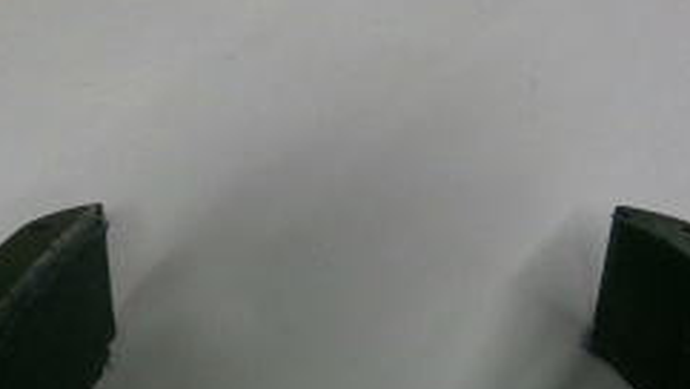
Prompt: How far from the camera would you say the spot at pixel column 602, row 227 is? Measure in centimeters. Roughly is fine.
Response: 12

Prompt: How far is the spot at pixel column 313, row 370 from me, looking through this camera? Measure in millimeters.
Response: 103

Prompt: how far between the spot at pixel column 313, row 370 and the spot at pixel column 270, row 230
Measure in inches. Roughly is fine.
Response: 1

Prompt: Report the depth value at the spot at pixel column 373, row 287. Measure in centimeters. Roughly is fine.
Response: 11

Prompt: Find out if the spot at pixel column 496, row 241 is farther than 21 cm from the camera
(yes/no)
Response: no

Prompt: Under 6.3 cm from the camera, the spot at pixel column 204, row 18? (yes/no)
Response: no

